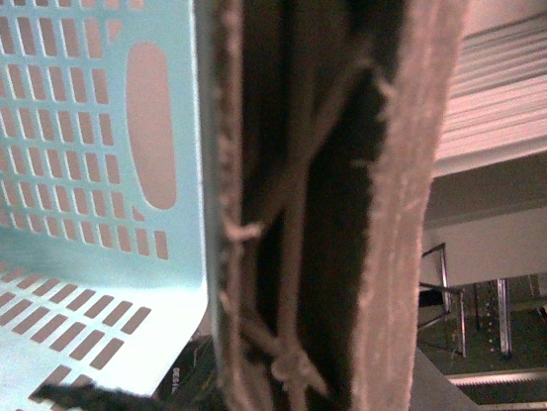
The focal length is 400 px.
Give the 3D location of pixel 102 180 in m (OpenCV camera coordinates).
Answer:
(-0.116, -0.017, 0.265)

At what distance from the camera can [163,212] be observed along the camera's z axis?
25.9 cm

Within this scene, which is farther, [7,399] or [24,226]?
[24,226]

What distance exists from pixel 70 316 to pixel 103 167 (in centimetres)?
10.2

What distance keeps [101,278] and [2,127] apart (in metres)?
0.125

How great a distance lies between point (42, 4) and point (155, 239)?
158 mm

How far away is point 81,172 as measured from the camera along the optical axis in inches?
10.54

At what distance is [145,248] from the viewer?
275mm

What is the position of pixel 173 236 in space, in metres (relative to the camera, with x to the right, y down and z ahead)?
(-0.067, 0.021, 0.263)

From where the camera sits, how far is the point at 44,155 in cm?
26.8

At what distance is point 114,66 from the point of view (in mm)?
225

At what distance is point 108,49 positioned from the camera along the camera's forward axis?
0.728 ft

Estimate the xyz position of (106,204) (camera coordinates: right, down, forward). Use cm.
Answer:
(-11.7, -0.1, 27.2)

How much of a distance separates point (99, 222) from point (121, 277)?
0.140 ft

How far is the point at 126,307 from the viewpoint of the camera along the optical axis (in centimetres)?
26.6

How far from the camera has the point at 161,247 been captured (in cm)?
27.0

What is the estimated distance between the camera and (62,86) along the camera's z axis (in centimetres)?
24.4
